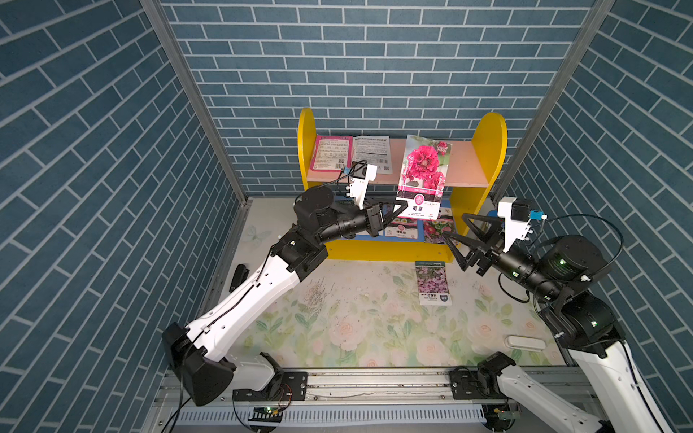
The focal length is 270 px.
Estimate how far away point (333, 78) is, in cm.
86.4
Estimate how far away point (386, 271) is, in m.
0.991
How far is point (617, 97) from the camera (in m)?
0.682
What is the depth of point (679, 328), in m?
0.554
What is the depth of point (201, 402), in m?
0.416
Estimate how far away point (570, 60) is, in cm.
81.0
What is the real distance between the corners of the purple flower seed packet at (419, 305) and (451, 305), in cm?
10.9
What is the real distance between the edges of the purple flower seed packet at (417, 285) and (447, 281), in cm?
11.0
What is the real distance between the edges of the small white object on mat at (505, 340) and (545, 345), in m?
0.116
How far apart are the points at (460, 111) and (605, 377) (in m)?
0.842
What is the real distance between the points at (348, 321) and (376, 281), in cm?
17.9
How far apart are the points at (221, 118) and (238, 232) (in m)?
0.451
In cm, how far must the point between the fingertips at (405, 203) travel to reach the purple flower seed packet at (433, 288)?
48.8
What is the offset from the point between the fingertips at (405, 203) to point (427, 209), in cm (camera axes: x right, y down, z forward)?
5.4, 1.2, 2.1
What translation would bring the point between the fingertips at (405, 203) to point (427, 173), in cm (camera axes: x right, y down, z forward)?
4.7, -6.6, 0.2
